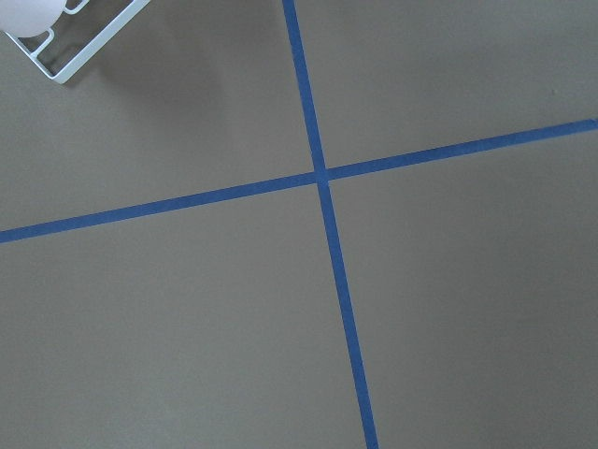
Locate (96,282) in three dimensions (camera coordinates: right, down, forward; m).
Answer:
(-0.175, 0.048, 0.376)

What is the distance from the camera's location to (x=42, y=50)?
14.61 inches

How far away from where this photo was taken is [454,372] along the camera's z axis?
370 mm

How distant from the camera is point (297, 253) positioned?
37.2 centimetres

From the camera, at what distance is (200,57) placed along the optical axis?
37.0 centimetres

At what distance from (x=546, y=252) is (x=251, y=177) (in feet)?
0.84

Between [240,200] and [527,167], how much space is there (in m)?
0.24

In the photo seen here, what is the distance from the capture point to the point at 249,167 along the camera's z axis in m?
0.37

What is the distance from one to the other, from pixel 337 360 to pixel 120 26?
1.115 feet

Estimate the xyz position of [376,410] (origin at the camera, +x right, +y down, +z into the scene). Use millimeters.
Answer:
(66, 157, 372)

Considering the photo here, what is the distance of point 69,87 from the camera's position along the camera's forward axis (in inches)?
14.71

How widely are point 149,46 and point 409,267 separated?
0.956 feet

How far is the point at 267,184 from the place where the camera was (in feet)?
1.22

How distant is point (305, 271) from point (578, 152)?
252 mm

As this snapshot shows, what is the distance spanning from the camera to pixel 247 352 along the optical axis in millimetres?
374

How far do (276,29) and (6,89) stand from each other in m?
0.24

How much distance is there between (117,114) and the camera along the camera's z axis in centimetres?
37.3

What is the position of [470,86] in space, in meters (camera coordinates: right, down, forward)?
(0.144, -0.118, 0.366)
